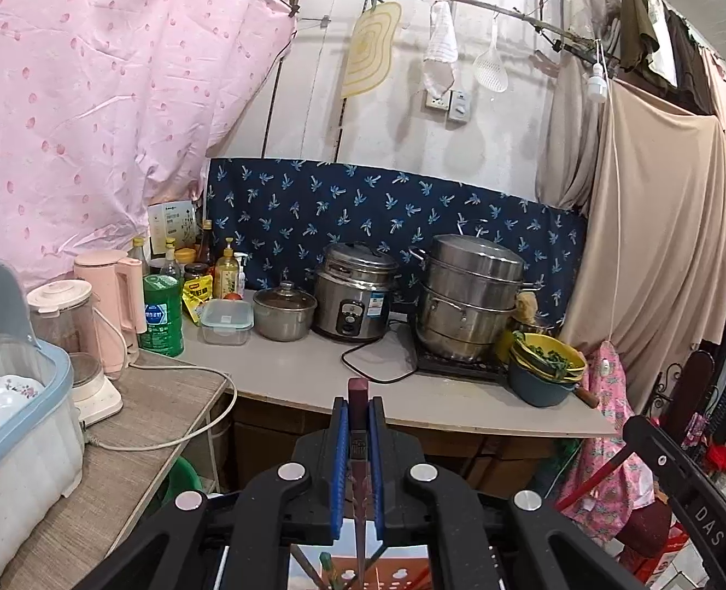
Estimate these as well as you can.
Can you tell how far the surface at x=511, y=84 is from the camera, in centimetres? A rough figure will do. 108cm from the camera.
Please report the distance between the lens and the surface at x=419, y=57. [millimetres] The camera is 1066mm from the surface at x=419, y=57.
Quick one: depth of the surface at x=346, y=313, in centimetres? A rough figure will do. About 95cm from the camera.
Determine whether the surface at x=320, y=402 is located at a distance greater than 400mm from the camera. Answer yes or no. yes
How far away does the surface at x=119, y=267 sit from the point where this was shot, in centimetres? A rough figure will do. It's 53cm away.
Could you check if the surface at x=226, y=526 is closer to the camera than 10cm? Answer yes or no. yes
